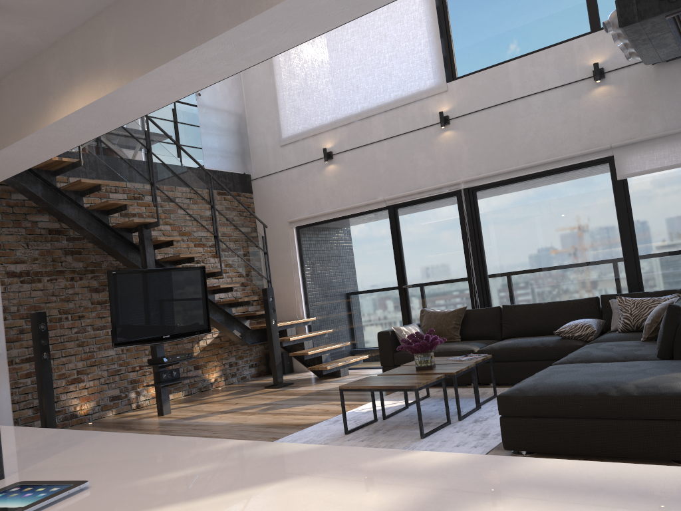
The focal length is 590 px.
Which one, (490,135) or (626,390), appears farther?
(490,135)

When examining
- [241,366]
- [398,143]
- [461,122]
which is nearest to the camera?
[461,122]

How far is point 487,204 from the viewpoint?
22.1 feet

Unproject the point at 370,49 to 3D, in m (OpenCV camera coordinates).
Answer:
(0.38, -2.72, 7.48)

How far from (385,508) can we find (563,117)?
607 cm

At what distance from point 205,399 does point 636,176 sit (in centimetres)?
520

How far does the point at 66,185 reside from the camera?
5737 millimetres

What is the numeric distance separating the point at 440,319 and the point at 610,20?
334 cm

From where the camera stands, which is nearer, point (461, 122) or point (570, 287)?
point (570, 287)

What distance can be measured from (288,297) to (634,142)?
15.7ft

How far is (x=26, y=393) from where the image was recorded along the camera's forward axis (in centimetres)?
580

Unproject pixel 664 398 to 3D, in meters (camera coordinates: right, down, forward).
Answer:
(1.55, 0.64, 2.81)

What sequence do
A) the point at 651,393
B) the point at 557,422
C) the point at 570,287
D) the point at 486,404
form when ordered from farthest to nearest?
the point at 570,287
the point at 486,404
the point at 557,422
the point at 651,393

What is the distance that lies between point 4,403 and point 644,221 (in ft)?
21.1

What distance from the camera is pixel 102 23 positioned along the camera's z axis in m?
3.15

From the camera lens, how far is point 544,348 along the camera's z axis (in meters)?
5.11

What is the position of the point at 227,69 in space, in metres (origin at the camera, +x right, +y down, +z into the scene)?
(-0.58, -1.00, 3.01)

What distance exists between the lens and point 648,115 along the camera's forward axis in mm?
5671

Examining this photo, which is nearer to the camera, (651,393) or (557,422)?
(651,393)

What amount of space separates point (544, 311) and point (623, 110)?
2119 mm

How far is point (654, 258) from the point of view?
576 centimetres

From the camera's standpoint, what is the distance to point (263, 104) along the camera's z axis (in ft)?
28.2

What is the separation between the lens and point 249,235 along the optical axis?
7210 millimetres
